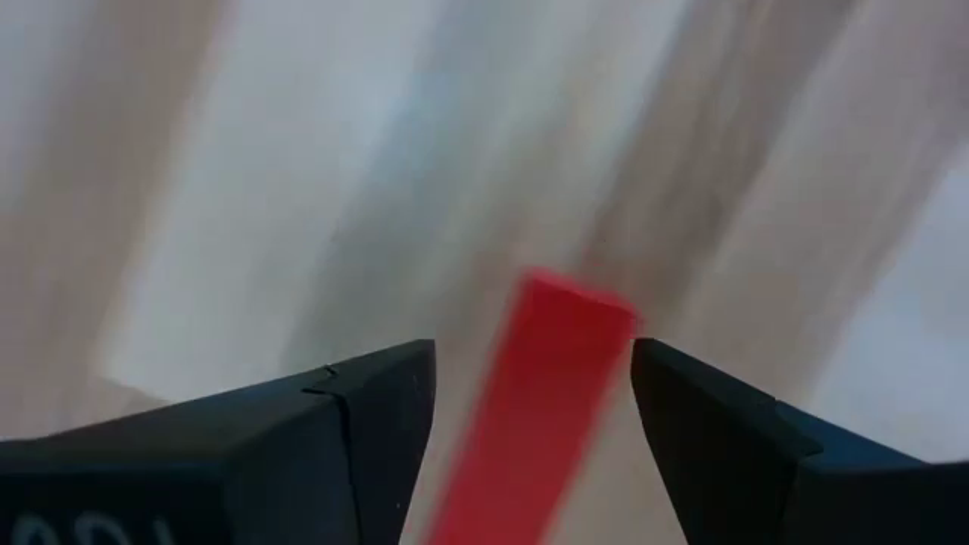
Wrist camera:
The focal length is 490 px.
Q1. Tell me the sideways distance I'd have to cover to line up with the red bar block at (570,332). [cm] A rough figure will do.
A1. Right 1 cm

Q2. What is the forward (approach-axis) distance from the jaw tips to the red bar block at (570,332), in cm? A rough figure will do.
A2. 2 cm

